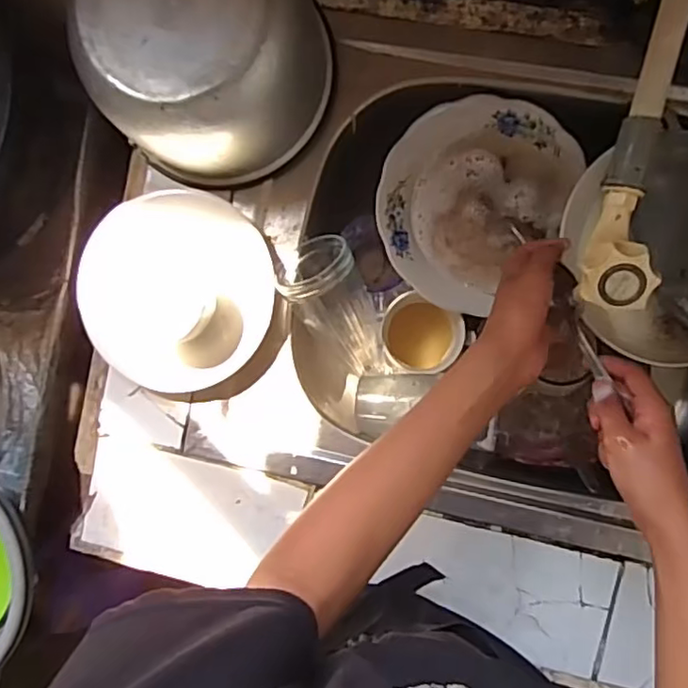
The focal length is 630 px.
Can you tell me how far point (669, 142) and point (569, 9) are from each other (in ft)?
0.513

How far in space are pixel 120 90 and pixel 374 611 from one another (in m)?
0.474

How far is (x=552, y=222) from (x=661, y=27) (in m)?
0.192

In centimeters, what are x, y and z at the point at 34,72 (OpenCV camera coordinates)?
(-37.1, -32.1, 75.8)

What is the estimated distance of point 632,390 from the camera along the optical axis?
516 millimetres

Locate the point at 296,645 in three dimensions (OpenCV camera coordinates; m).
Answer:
(-0.027, 0.170, 0.342)

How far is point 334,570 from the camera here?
0.394 meters

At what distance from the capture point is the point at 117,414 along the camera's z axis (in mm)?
655

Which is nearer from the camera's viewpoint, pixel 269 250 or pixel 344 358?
pixel 269 250

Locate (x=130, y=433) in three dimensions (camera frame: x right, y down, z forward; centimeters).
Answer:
(-22.7, 9.7, 65.5)

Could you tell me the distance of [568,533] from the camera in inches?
23.16

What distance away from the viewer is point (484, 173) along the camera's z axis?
2.102ft

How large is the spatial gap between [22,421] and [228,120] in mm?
536

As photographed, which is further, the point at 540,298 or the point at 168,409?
the point at 168,409

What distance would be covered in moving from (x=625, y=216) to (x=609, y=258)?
0.255ft

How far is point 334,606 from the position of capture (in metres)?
0.392

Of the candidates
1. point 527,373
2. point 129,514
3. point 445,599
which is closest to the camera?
point 527,373

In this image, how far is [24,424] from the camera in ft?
2.751

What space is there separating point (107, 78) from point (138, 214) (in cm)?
13.3

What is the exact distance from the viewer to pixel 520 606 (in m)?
0.597

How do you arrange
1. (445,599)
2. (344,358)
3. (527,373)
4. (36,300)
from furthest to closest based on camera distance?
(36,300) > (344,358) > (445,599) > (527,373)

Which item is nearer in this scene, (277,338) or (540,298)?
(540,298)

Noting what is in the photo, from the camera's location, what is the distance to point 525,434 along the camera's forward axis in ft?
2.198
